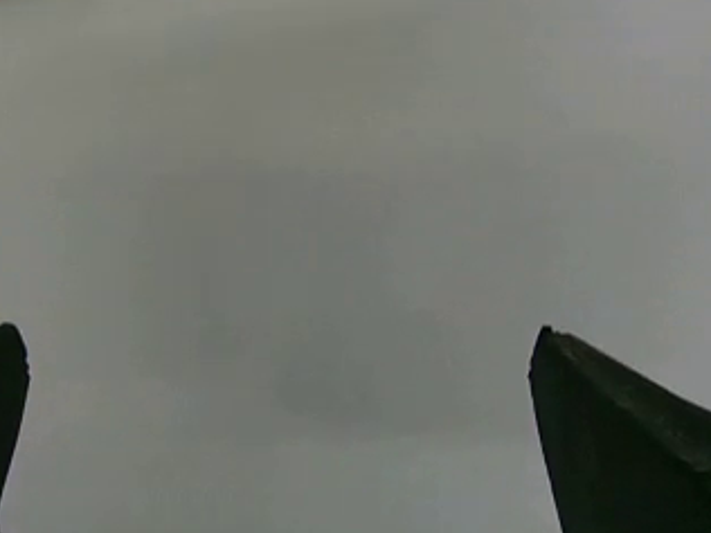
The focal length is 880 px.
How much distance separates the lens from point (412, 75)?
0.247 m

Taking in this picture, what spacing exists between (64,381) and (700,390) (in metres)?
0.225

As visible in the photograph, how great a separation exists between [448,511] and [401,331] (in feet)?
0.210

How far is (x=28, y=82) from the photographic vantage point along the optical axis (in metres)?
0.295

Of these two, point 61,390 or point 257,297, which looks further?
point 61,390

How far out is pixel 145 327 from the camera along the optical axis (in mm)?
312

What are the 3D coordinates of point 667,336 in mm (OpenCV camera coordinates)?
(85, 19, 246)

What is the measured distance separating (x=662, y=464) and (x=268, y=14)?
0.641 ft

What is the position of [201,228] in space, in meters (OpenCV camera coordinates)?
(-0.051, -0.013, 0.289)

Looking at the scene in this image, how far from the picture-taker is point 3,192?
1.033 feet

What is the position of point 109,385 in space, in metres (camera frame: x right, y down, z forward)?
(-0.092, 0.045, 0.328)

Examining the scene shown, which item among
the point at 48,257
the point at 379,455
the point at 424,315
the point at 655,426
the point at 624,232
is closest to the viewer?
the point at 655,426

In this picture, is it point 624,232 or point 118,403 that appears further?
point 118,403

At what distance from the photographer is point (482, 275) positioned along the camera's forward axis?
0.260 metres

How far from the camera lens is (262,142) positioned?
0.271m

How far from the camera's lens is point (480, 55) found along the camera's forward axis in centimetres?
23.8

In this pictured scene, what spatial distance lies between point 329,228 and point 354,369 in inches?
1.88

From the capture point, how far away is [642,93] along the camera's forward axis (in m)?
0.227

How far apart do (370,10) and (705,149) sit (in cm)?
9.6

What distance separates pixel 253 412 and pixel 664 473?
0.225m

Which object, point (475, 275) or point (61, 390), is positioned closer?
point (475, 275)

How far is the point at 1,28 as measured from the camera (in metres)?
0.291

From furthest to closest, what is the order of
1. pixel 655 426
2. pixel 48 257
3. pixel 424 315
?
1. pixel 48 257
2. pixel 424 315
3. pixel 655 426
